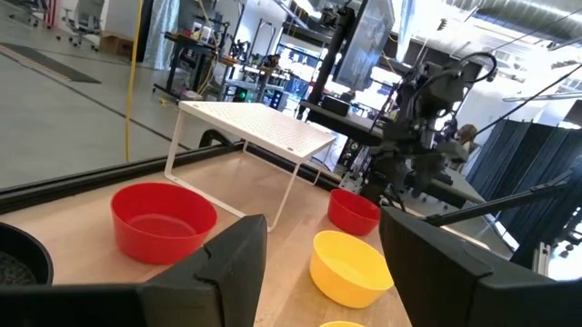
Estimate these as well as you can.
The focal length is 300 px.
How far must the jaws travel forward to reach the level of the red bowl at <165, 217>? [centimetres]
About 25.0 centimetres, forward only.
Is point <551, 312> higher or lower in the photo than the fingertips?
Point <551, 312> is lower in the photo.
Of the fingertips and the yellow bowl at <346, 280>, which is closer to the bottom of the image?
The yellow bowl at <346, 280> is nearer the bottom of the image than the fingertips.
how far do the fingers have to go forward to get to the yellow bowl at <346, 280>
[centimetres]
Roughly 18.5 centimetres ahead of the tips.
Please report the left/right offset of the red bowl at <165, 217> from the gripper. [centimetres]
Should be 18.3 centimetres to the left.
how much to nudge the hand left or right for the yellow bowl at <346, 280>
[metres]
Estimate: 0.052 metres to the right.
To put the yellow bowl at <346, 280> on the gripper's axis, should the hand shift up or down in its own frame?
It's down.
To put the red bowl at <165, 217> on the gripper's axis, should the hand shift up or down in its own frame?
You'd move down.
